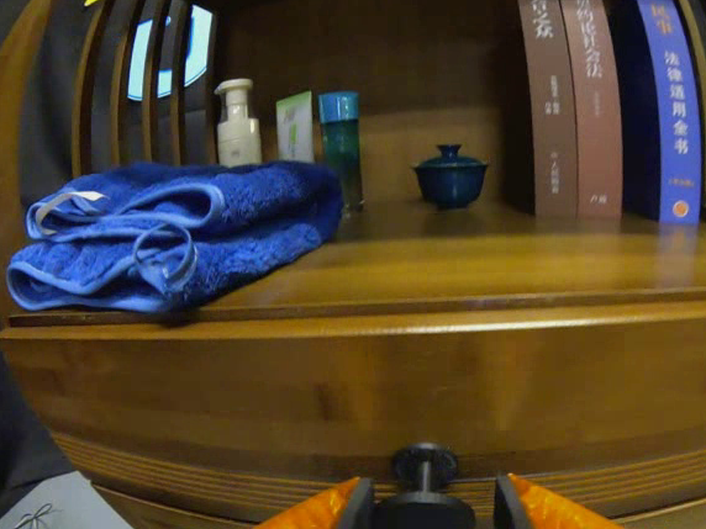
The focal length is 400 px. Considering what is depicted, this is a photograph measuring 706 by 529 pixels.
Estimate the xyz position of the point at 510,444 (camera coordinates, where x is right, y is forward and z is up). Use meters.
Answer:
(0.056, 0.126, -0.076)

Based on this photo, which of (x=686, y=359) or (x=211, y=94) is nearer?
(x=686, y=359)

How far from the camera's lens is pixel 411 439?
132mm

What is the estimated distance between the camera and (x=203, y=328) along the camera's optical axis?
0.481 feet

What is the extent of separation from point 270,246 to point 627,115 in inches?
13.41

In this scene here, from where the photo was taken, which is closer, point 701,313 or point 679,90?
point 701,313

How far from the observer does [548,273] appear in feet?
0.497

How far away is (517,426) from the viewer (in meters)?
0.124

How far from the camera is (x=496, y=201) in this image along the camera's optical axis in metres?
0.419

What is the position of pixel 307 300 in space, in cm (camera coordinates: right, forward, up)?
(-1.7, 14.9, -1.5)

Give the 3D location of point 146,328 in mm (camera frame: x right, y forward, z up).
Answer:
(-89, 154, -27)

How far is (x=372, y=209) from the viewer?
433 mm

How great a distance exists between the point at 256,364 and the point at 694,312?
0.521ft

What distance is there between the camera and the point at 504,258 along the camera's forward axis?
0.601 feet

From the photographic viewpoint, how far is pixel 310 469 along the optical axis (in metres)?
0.145

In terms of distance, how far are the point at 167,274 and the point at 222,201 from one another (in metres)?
0.048

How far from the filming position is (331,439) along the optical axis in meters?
0.139

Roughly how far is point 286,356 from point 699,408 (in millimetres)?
164

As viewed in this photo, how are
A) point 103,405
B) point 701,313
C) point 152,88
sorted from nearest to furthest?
point 701,313
point 103,405
point 152,88

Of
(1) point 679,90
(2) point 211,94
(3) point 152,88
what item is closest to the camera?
(1) point 679,90

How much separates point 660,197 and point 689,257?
0.451 feet
